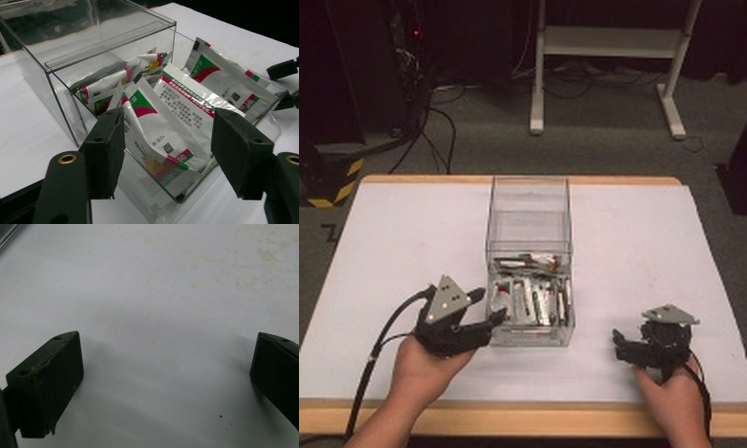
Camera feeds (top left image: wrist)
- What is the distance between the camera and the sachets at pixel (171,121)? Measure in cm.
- 15.0 centimeters
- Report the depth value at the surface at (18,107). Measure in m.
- 0.286 meters
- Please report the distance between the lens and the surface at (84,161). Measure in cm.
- 6.7 centimeters
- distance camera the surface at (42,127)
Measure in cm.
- 26.3 centimeters
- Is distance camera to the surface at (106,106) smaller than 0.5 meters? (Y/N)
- Y
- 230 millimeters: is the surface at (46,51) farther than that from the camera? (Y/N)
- Y
